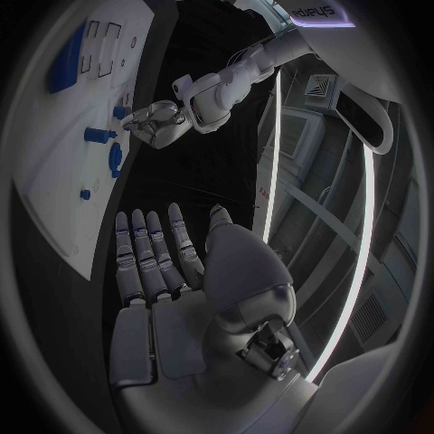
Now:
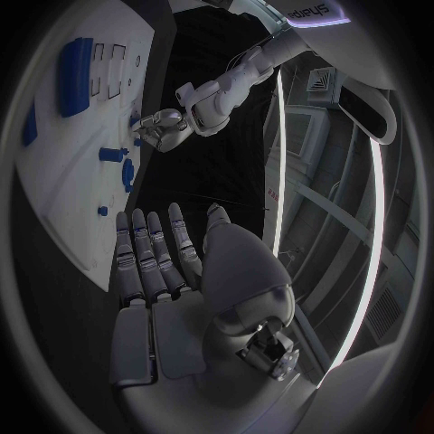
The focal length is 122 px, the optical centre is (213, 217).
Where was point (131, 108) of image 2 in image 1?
[123, 89]
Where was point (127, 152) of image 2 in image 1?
[115, 135]
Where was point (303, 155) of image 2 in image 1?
[296, 157]
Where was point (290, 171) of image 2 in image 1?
[282, 172]
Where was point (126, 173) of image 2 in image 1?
[113, 157]
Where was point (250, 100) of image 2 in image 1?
[249, 97]
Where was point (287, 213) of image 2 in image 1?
[276, 213]
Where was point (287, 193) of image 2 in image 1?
[277, 193]
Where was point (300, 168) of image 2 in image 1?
[292, 170]
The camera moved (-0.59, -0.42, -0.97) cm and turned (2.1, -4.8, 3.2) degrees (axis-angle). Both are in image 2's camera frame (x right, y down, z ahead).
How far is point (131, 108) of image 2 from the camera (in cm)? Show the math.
Same point in image 1: (123, 89)
Lens distortion: too large to triangulate
Estimated depth ~ 19.2 cm
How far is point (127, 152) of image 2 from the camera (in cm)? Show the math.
Same point in image 1: (115, 135)
Lens distortion: too large to triangulate
Estimated depth ~ 21.9 cm
